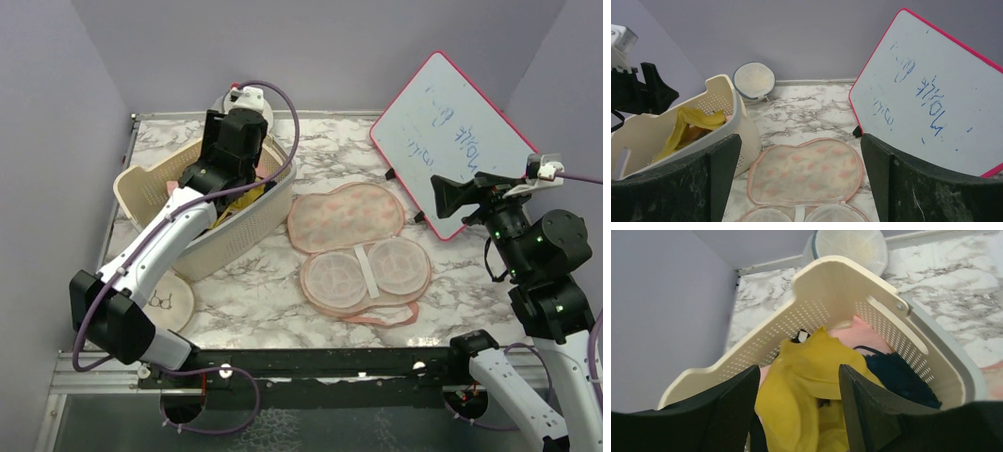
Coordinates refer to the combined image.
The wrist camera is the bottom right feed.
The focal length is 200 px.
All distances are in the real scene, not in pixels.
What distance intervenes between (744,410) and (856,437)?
6.1 cm

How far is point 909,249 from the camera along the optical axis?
45.3 cm

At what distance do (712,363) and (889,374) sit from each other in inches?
17.91

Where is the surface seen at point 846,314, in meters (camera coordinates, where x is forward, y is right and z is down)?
(0.392, 0.074, -0.057)

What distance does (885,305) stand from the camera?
0.264 meters

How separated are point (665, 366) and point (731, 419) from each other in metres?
0.434

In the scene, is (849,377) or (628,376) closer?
(849,377)

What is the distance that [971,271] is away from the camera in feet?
1.290

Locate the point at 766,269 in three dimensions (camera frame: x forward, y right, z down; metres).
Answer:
(0.592, -0.127, -0.220)

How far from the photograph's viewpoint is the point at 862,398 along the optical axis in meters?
0.091

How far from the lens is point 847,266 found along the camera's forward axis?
0.868 feet

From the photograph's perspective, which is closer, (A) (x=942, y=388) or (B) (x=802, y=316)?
(A) (x=942, y=388)

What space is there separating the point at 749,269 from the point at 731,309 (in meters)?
0.134

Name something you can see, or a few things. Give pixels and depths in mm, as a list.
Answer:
- mustard-yellow bra (814,369): 278 mm
- basket (833,281): 305 mm
- pink garment (860,330): 380 mm
- dark blue garment (897,376): 323 mm

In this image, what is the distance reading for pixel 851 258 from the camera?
0.409 meters

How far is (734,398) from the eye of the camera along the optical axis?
0.310 feet

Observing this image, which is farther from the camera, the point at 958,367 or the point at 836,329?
the point at 836,329

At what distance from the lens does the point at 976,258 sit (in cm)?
39.8
